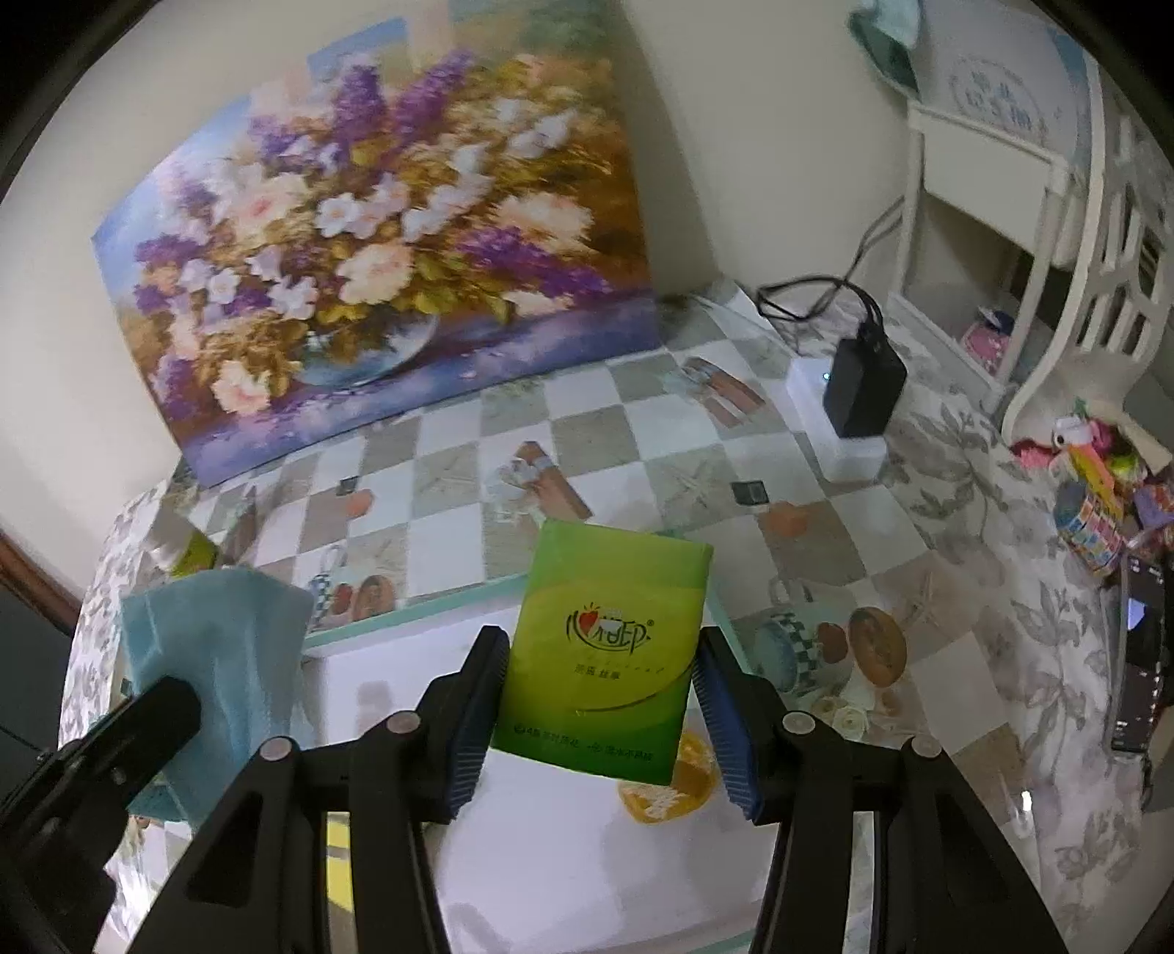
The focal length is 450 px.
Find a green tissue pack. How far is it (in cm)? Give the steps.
Pixel: (604, 652)
Edge pixels: (515, 631), (693, 669)
Apparent size = sqrt((693 - 515)^2 + (669 - 631)^2) = 182 px
True size: about 4.4 cm
Distance from the camera = focal length * true size / apparent size = 450 * 4.4 / 182 = 10.9 cm
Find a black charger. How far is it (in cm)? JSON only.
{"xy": [863, 382], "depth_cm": 24.0}
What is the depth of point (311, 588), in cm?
31.5
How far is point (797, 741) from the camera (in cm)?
7.0
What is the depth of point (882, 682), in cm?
21.5
